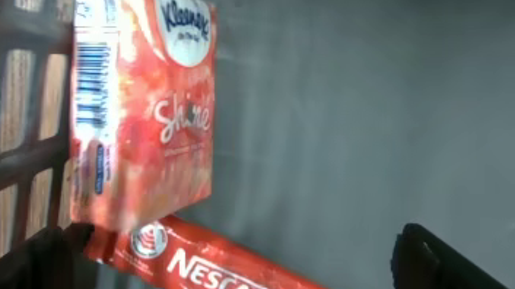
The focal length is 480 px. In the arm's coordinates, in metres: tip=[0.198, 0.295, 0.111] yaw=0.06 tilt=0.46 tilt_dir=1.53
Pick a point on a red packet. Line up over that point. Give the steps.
Red packet: pixel (142, 111)
Where the gripper would land: (222, 167)
Error right in the image ~ -0.025 m
Error up in the image ~ 0.025 m
Image right, in the arm's axes = (cos(yaw), sin(yaw)) = (cos(0.06), sin(0.06)) = (0.998, 0.060)
Image up, in the arm's axes = (-sin(yaw), cos(yaw)) = (-0.060, 0.998)
Move = error right * image right + error up * image up = -0.025 * (0.998, 0.060) + 0.025 * (-0.060, 0.998) = (-0.026, 0.023) m
New position = tip + move = (0.198, 0.295) + (-0.026, 0.023) = (0.172, 0.318) m
Distance to move = sqrt((-0.026)**2 + 0.023**2) = 0.035 m
Already lined up (within 0.02 m)? 0.035 >= 0.02, so no
